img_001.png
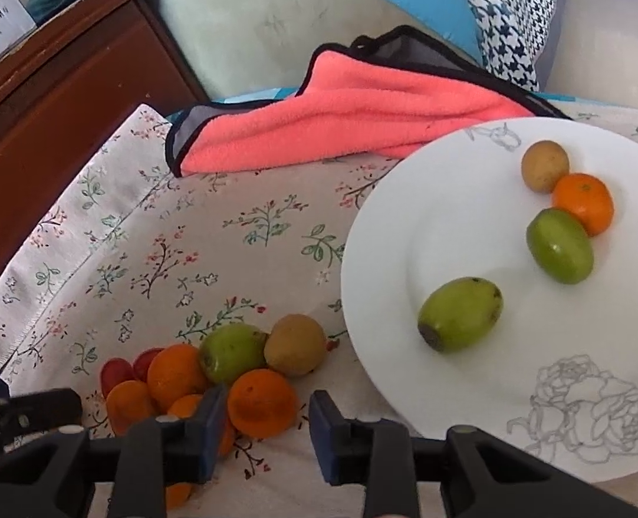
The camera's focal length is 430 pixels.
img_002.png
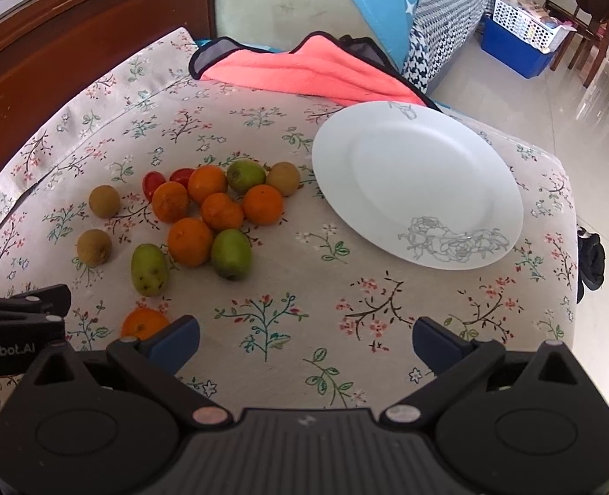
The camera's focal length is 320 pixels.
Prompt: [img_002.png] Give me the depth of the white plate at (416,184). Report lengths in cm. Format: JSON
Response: {"answer_cm": 27.5}

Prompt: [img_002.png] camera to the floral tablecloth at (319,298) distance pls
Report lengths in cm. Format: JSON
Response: {"answer_cm": 21.5}

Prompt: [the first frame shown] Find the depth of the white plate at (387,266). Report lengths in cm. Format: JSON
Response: {"answer_cm": 21.0}

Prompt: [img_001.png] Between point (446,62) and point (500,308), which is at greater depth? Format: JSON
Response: {"answer": "point (446,62)"}

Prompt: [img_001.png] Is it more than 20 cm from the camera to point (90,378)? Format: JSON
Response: {"answer": true}

